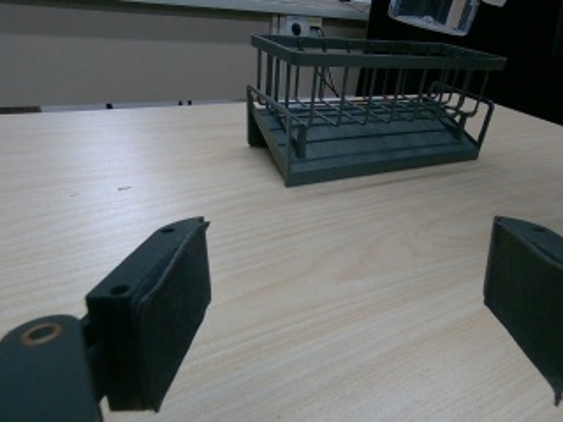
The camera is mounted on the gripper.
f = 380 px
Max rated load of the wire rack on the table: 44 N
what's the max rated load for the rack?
The rack's max rated load is 44 N.
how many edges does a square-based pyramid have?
Eight.
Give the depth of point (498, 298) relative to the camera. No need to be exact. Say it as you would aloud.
nine centimetres
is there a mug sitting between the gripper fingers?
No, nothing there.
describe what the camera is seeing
A dark wire rack with a solid base sits on a light wood-grain tabletop, with two black gripper fingers in the foreground and a clear object partly in view at the top right.
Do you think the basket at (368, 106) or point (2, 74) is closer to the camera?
the basket at (368, 106)
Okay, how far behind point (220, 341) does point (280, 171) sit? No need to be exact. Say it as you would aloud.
eighteen centimetres
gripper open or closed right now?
Open.
